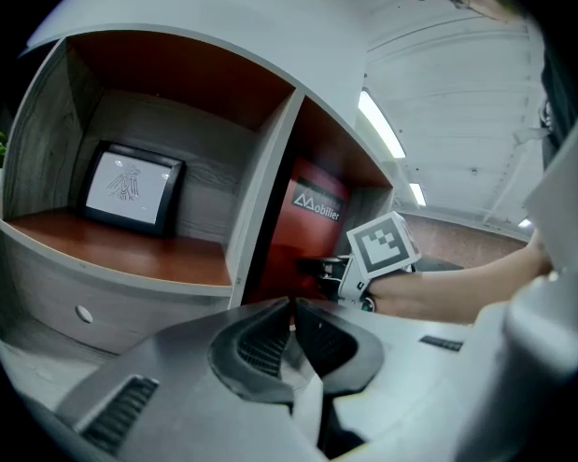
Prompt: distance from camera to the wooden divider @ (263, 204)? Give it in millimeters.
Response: 118

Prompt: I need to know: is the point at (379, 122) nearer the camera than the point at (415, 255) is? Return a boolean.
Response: false

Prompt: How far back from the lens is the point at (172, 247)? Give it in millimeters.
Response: 149

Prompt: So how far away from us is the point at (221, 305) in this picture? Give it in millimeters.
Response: 152

